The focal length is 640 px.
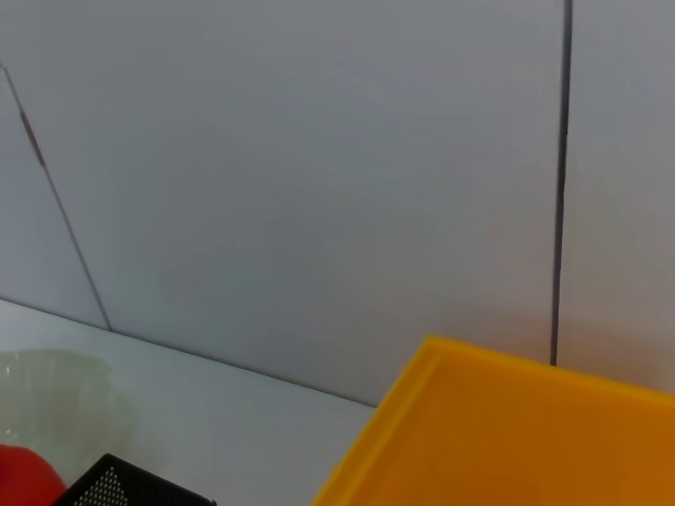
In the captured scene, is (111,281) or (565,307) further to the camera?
(111,281)

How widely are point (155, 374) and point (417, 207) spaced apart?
29.1 cm

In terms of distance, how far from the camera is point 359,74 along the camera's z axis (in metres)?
0.337

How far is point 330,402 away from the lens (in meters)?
0.476

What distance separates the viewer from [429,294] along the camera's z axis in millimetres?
388

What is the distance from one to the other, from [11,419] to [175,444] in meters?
0.129

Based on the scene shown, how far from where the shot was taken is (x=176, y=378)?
1.716ft

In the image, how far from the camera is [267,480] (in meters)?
0.422

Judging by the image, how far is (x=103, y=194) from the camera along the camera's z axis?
493 mm

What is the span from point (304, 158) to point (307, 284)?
0.094 m

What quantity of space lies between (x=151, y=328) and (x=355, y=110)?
309 millimetres

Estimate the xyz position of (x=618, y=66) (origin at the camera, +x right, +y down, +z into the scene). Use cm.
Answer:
(11.8, -8.1, 27.7)

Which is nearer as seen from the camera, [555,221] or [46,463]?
[555,221]

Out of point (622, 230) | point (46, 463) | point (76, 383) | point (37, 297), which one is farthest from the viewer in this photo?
point (37, 297)

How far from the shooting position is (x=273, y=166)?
0.393m

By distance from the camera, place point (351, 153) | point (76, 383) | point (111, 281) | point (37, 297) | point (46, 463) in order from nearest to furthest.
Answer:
point (351, 153) < point (46, 463) < point (76, 383) < point (111, 281) < point (37, 297)

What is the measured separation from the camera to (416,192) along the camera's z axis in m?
0.355

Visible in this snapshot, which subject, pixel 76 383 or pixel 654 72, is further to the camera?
pixel 76 383

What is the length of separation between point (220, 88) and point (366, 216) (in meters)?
0.115

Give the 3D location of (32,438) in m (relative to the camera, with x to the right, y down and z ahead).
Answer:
(-0.229, 0.135, 0.474)

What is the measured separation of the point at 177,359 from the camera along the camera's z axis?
545 millimetres

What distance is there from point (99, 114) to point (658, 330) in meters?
0.375

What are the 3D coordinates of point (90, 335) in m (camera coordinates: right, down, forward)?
(-0.235, 0.075, 0.596)
